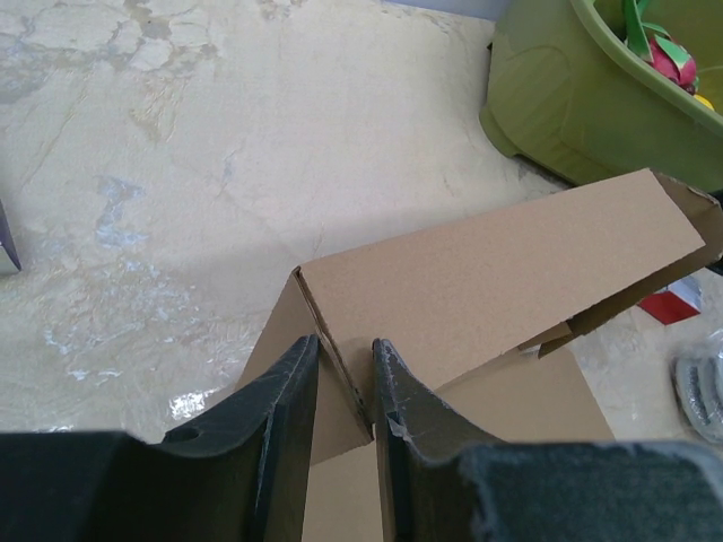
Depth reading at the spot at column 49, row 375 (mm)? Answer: 260
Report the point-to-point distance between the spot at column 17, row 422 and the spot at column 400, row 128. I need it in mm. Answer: 397
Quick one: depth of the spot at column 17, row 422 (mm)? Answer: 247
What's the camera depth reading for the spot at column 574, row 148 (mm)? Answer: 470
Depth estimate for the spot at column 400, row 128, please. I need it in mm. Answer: 463
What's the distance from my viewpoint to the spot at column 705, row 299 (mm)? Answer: 584
